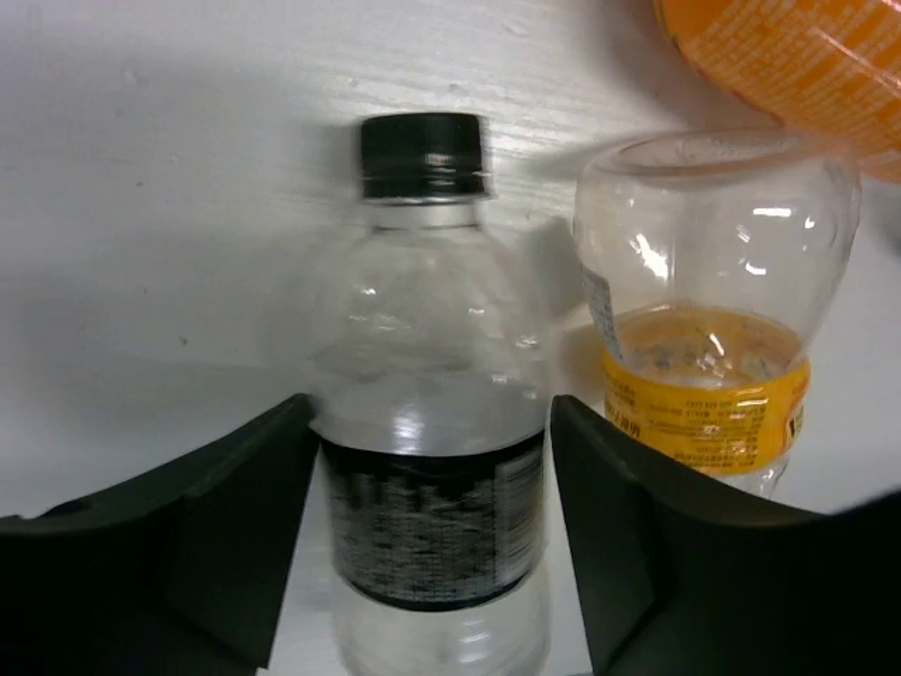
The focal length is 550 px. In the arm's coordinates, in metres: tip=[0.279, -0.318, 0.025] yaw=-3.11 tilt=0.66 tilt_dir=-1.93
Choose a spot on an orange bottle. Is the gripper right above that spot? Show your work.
Orange bottle: pixel (814, 62)
Spot straight below the gripper: (432, 405)
Error right in the picture: about 0.080 m
Error up in the picture: about 0.083 m
Picture right, in the arm's axes = (cos(yaw), sin(yaw)) = (cos(-3.11), sin(-3.11)) = (-1.000, -0.032)
Picture up, in the arm's axes = (-sin(yaw), cos(yaw)) = (0.032, -1.000)
Move = error right * picture right + error up * picture up = 0.080 * (-1.000, -0.032) + 0.083 * (0.032, -1.000) = (-0.077, -0.086) m
Goal = tip + move = (0.279, -0.318) + (-0.077, -0.086) = (0.202, -0.404) m
Length of the move = sqrt((-0.077)^2 + (-0.086)^2) = 0.115 m
Lined up (within 0.02 m)? 0.115 >= 0.02, so no
